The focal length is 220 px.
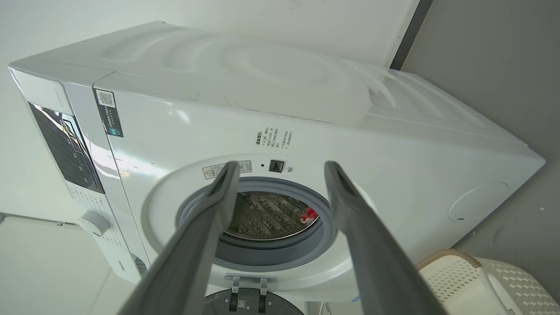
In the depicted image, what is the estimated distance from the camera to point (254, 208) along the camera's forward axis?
2.647ft

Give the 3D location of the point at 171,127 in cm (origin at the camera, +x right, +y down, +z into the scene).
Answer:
(-14.2, -3.8, 28.5)

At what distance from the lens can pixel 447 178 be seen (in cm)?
35.3

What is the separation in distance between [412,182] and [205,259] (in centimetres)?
37.7

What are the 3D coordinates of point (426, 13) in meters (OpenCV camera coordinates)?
(0.505, -0.482, 0.710)

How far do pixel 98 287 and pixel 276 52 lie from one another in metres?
1.416

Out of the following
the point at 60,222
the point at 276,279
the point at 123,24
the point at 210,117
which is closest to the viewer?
the point at 210,117

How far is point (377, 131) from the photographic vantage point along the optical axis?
29.8 cm

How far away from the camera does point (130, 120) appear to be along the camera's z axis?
27.8 centimetres

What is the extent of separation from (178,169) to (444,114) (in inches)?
19.67

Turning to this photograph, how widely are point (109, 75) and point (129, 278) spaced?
1.823 feet

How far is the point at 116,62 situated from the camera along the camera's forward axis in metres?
0.307

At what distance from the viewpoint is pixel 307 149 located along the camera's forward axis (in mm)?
309

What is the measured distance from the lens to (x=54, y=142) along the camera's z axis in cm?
31.5

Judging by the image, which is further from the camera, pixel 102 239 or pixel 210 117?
pixel 102 239

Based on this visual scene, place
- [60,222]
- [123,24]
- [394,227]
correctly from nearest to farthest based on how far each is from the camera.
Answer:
[394,227] → [123,24] → [60,222]

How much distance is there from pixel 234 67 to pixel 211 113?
0.171m

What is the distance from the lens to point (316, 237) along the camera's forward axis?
539 millimetres

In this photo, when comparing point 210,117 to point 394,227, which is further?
point 394,227

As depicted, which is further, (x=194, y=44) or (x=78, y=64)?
(x=194, y=44)

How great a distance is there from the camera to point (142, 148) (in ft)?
1.002

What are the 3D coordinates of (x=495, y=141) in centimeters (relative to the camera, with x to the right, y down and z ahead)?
(37.7, -2.3, 35.9)

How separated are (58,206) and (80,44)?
141.6cm
